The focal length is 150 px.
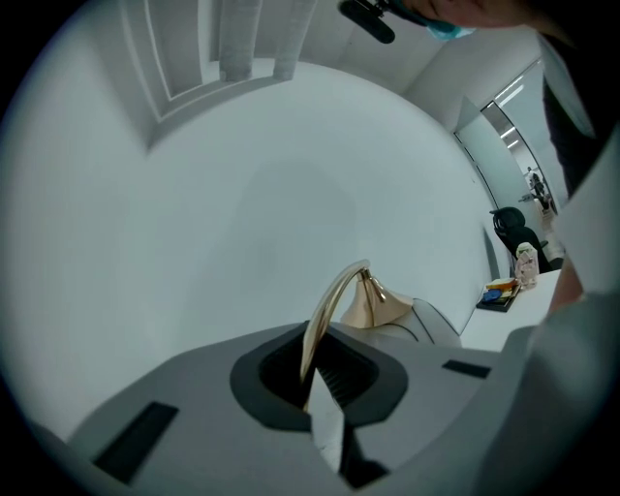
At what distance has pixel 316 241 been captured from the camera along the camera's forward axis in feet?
0.949

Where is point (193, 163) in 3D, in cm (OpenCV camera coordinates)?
(-27.6, -19.9, 26.0)

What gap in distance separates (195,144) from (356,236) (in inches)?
18.62

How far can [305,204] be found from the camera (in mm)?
301

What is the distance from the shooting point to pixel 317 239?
29.0cm

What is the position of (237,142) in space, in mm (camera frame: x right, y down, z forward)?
(-189, -273, 308)

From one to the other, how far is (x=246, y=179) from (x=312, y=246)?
0.666ft

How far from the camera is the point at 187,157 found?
0.259 metres

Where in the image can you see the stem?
[325,309]

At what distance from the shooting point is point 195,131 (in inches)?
11.47

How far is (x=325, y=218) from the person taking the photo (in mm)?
303

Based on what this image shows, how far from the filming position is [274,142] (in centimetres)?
33.8

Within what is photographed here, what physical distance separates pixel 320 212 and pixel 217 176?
241 millimetres

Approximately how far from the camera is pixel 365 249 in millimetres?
309
